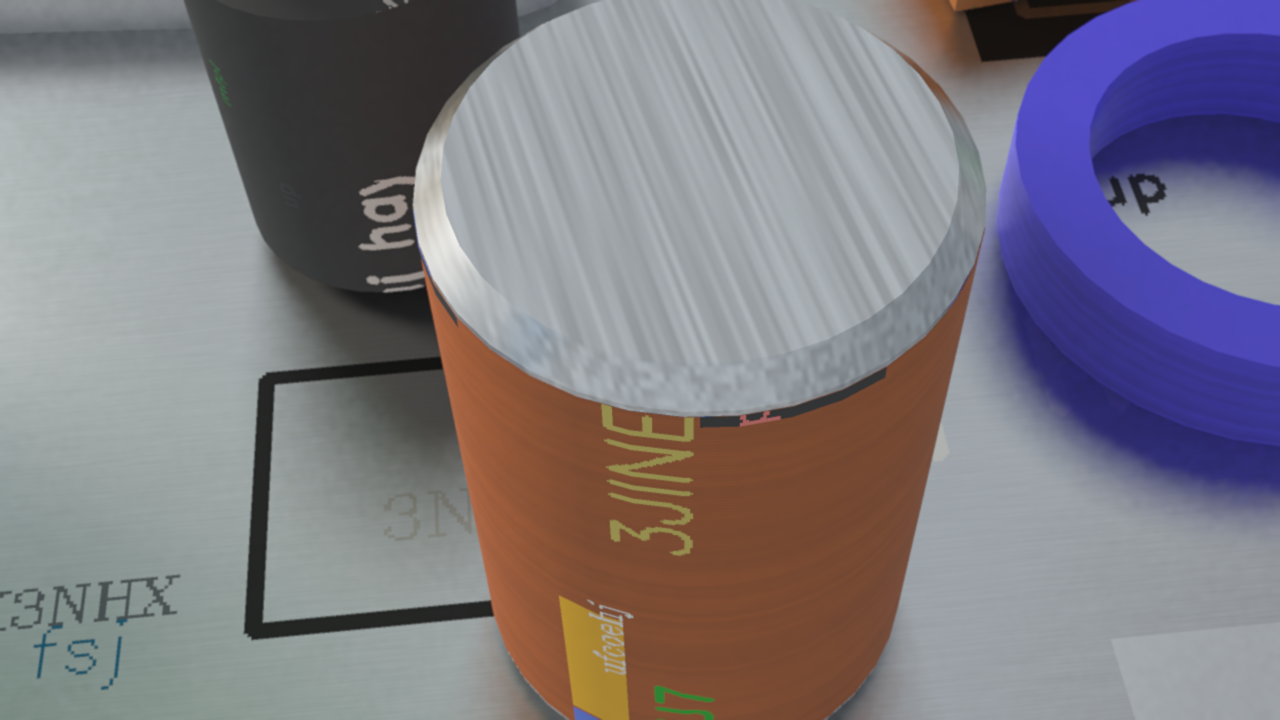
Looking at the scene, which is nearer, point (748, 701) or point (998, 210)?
point (748, 701)

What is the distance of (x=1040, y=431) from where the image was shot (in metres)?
0.307

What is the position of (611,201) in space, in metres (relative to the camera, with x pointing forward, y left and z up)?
(0.197, 0.004, 0.020)

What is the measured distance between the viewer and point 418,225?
20.0cm

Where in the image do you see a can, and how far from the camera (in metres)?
[698, 345], 0.183 metres

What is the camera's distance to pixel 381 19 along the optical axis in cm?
26.9

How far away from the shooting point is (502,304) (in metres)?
0.188

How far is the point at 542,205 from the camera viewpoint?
0.647 ft

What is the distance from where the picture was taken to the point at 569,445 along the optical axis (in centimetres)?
19.5

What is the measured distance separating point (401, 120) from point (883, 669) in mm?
131

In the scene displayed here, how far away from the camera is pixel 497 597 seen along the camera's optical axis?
10.24 inches

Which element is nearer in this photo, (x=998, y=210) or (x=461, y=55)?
(x=461, y=55)

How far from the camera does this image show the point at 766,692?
0.808ft

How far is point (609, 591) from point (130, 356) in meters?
0.146

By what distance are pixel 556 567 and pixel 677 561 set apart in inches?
0.85

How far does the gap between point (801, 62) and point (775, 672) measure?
0.093 metres

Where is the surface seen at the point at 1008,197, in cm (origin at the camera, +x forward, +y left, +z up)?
(32.7, -7.6, 3.4)
